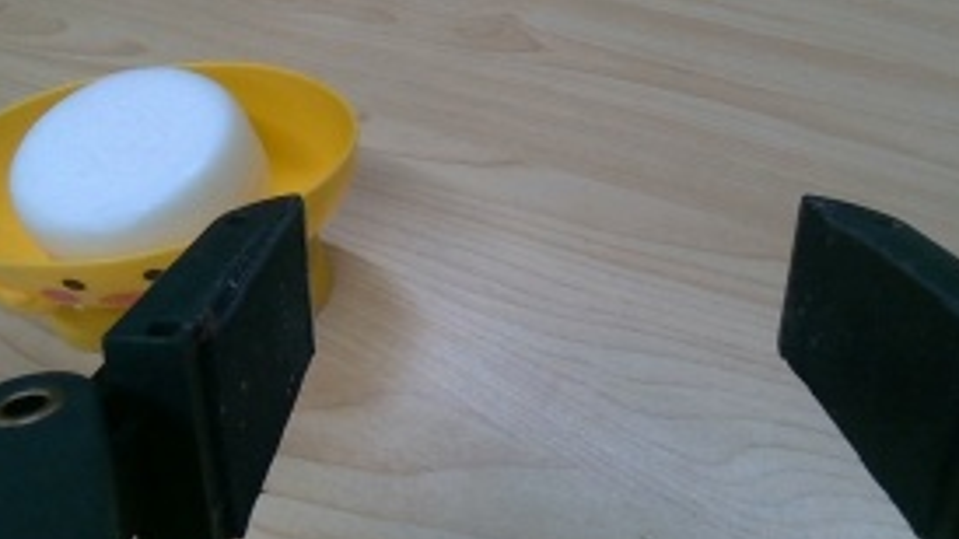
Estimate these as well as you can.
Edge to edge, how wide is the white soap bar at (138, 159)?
Approximately 0.06 m.
